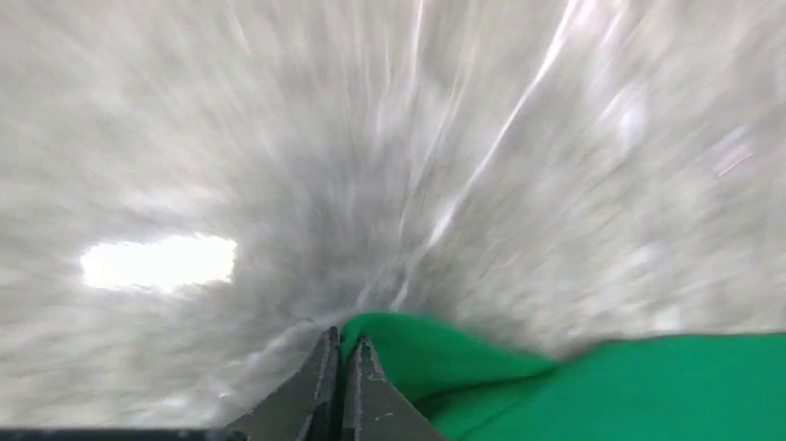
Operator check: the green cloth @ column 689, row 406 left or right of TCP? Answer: right
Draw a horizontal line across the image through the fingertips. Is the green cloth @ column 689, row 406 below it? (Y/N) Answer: Y
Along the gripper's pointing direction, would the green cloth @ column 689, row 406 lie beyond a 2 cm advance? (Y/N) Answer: Y
